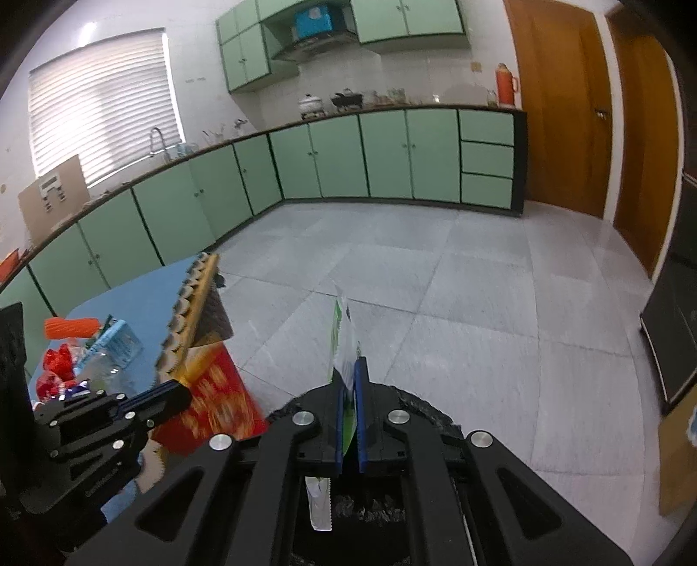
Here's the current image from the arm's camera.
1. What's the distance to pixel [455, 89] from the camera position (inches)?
60.4 inches.
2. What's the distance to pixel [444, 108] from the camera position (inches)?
51.6 inches.
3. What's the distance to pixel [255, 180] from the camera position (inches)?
80.6 inches.
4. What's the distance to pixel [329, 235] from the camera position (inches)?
64.5 inches.
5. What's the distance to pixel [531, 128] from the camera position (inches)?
56.5 inches.
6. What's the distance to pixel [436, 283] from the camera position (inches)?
43.4 inches.
